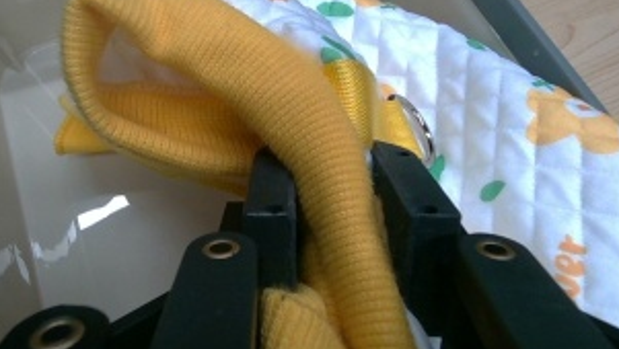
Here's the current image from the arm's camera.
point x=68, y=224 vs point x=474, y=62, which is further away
point x=68, y=224
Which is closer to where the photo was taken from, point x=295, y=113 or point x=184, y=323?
point x=184, y=323
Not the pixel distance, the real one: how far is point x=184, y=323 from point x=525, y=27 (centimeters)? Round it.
14
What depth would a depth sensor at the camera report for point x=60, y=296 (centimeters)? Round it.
17
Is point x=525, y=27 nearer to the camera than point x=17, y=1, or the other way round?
point x=525, y=27
